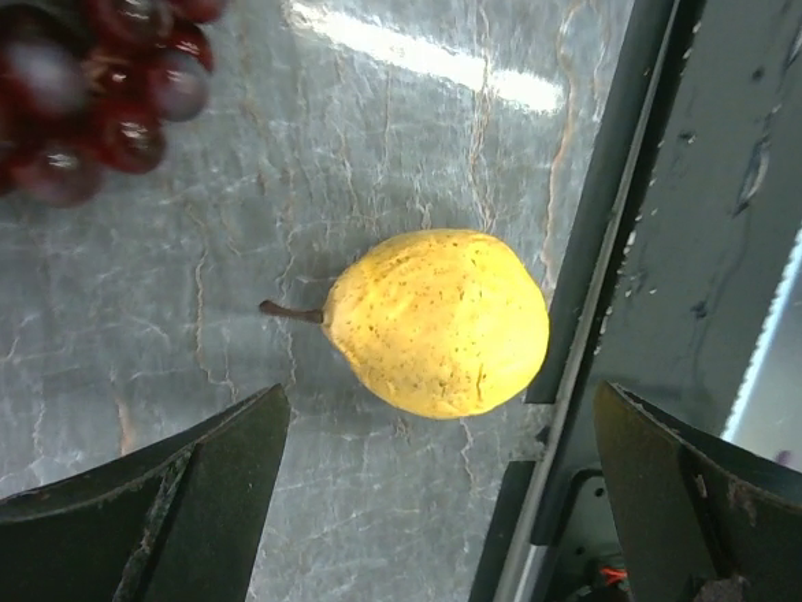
Question: From the camera, how far is the speckled yellow pear? Roughly is fine.
Answer: 176 millimetres.

